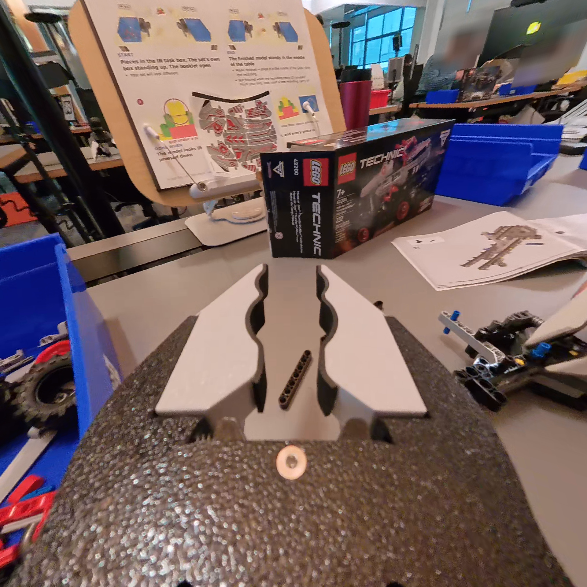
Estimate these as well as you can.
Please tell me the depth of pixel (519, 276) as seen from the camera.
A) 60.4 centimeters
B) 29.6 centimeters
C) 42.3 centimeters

B

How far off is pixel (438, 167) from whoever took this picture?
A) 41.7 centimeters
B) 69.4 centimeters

A

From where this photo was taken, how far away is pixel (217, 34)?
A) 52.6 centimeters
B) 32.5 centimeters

B

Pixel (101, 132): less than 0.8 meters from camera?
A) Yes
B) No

B

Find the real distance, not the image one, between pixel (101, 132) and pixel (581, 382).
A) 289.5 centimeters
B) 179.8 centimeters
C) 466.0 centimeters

B

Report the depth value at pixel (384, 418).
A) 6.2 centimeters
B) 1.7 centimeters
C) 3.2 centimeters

A

